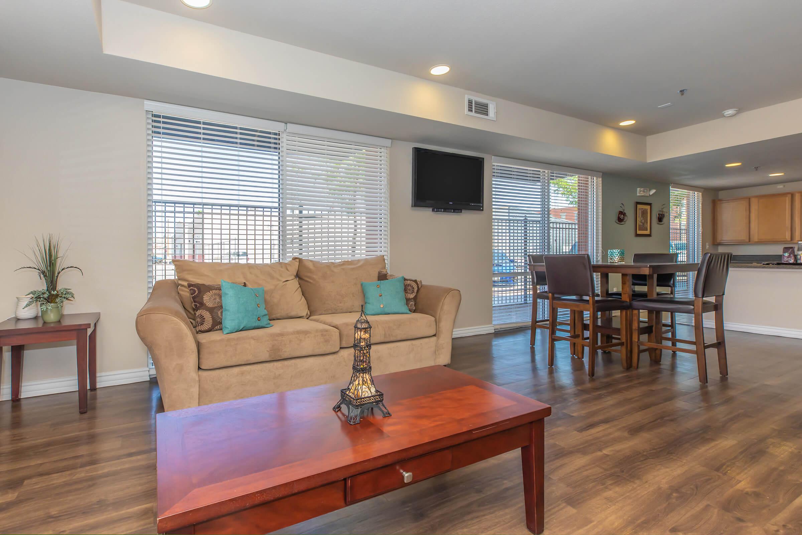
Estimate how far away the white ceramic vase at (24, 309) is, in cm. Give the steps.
Edge pixels: (15, 310), (38, 310)
Physical span ≈ 15.9 cm
Span in the image = 38 - 15 = 23 px
Focal length ≈ 430 px
Depth = focal length * physical span / span in the image = 430 * 15.9 / 23 = 297.3 cm
